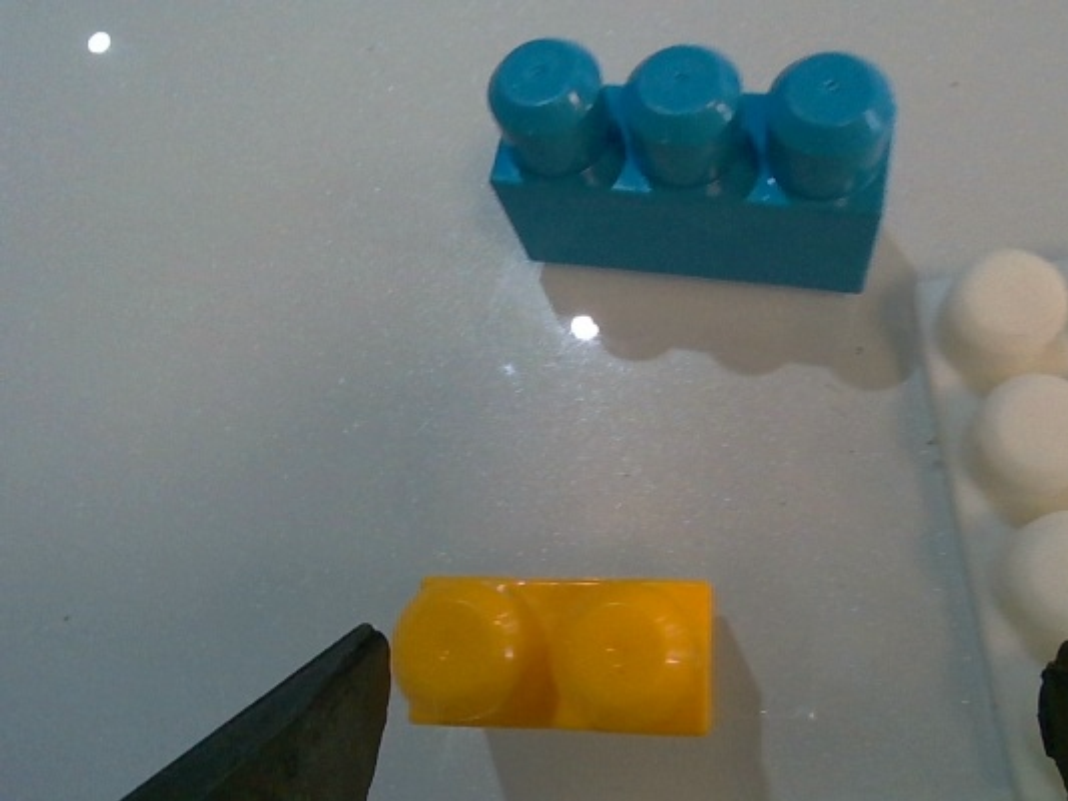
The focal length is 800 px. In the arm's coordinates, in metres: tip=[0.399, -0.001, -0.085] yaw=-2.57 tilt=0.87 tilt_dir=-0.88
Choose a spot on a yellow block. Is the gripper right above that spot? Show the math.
Yellow block: at (556, 653)
Where the gripper would land: (718, 695)
Error right in the picture ≈ -0.029 m
Error up in the picture ≈ 0.007 m
Picture right, in the arm's axes = (cos(yaw), sin(yaw)) = (cos(-2.57), sin(-2.57)) = (-0.841, -0.541)
Picture up, in the arm's axes = (-sin(yaw), cos(yaw)) = (0.541, -0.841)
Move = error right × picture right + error up × picture up = -0.029 × (-0.841, -0.541) + 0.007 × (0.541, -0.841) = (0.028, 0.010) m
New position = tip + move = (0.399, -0.001) + (0.028, 0.010) = (0.427, 0.009) m
Distance to move = √(0.028² + 0.010²) = 0.030 m
Lined up (within 0.02 m)? 0.030 ≥ 0.02, so no
